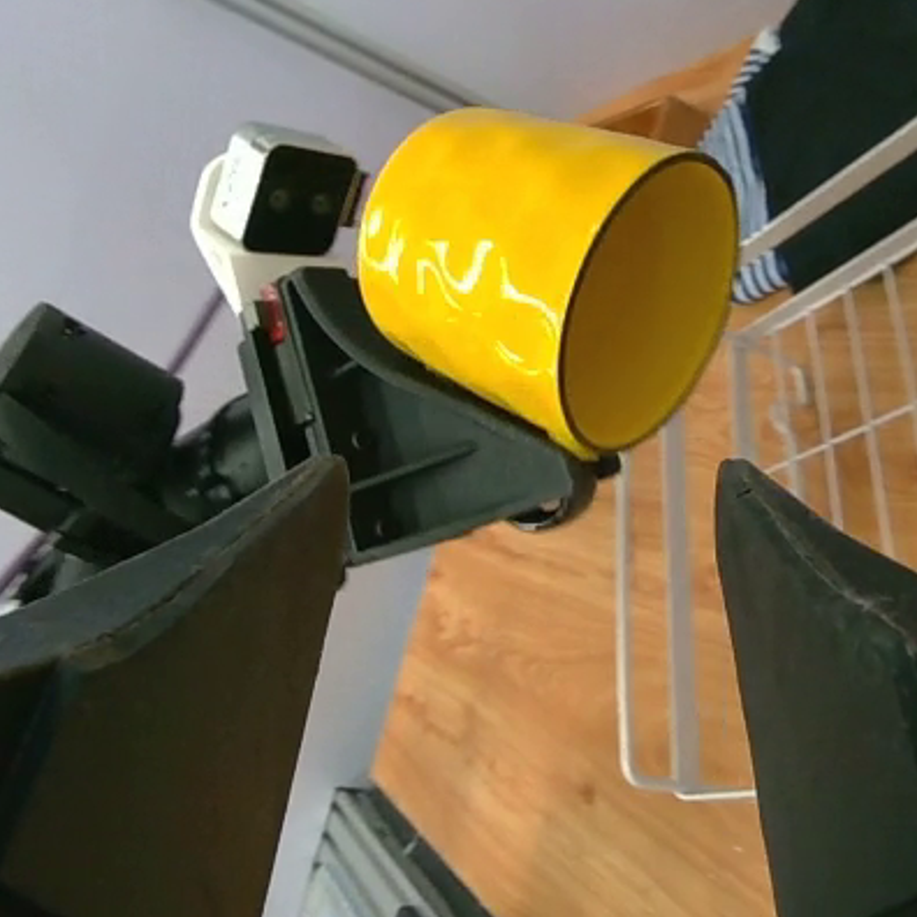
Question: Which of the two, the mug located at column 552, row 262 or the striped cloth located at column 730, row 126, is further from the camera?
(A) the striped cloth
(B) the mug
Answer: (A) the striped cloth

Question: open gripper how much for the mug located at column 552, row 262?
(A) 7.9 cm
(B) 4.2 cm
Answer: (A) 7.9 cm

Question: how big is the mug located at column 552, row 262 lengthwise
(A) 43.9 cm
(B) 11.2 cm
(C) 22.1 cm
Answer: (B) 11.2 cm

